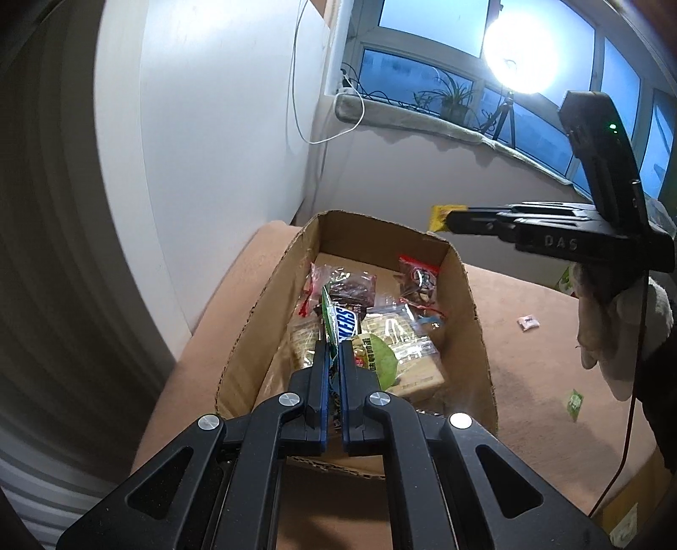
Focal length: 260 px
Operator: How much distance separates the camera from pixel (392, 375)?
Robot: 146 mm.
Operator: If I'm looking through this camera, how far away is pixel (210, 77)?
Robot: 146 mm.
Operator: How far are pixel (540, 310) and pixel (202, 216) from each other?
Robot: 488 mm.
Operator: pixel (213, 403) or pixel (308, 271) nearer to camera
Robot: Pixel (213, 403).
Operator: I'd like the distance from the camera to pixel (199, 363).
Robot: 201 mm.
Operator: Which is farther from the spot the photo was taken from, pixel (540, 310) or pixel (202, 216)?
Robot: Pixel (540, 310).
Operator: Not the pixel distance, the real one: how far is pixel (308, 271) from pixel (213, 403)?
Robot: 172 mm.
